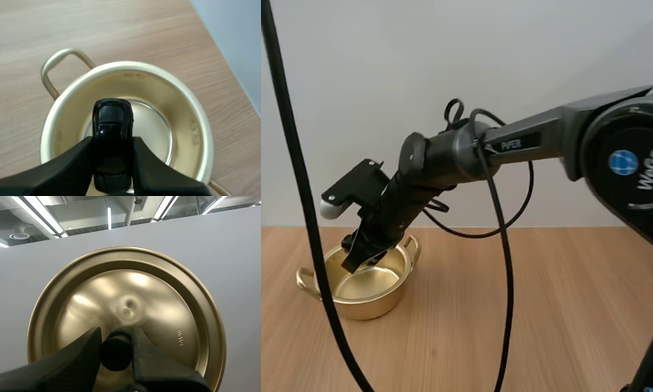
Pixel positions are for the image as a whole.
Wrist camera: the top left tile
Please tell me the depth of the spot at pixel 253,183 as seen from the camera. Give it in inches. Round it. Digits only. 8
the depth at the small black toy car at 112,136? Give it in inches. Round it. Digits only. 4
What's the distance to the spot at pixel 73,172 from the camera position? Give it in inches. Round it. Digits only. 3
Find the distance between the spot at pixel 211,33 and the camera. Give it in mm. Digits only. 282
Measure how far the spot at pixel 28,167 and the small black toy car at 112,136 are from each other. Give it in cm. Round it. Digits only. 16
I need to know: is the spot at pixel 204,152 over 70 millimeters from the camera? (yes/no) yes
